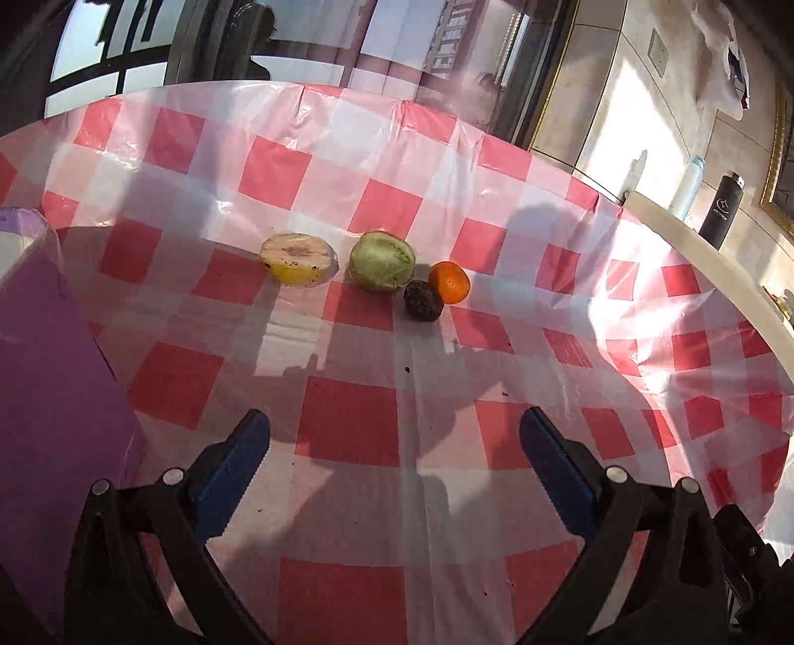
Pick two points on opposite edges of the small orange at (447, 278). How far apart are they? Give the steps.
Actual size ≈ 4.2 cm
Edges: (436, 264), (463, 299)
Apparent size = √((463 − 436)² + (299 − 264)²) = 44 px
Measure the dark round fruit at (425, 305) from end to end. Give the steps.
Actual size ≈ 3.7 cm
Edges: (406, 286), (438, 317)
Apparent size = √((438 − 406)² + (317 − 286)²) = 45 px
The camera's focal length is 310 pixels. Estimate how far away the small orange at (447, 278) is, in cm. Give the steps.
Distance from the camera = focal length × actual size / apparent size = 310 × 4.2 / 44 = 29.6 cm
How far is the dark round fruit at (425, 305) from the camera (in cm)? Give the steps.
Distance from the camera = focal length × actual size / apparent size = 310 × 3.7 / 45 = 25.5 cm
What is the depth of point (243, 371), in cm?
17.2
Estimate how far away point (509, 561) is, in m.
0.120
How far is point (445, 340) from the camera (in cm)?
24.8
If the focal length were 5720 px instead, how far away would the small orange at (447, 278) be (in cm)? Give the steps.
Distance from the camera = focal length × actual size / apparent size = 5720 × 4.2 / 44 = 546.0 cm
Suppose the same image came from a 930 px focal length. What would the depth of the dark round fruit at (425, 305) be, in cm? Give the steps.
Distance from the camera = focal length × actual size / apparent size = 930 × 3.7 / 45 = 76.5 cm
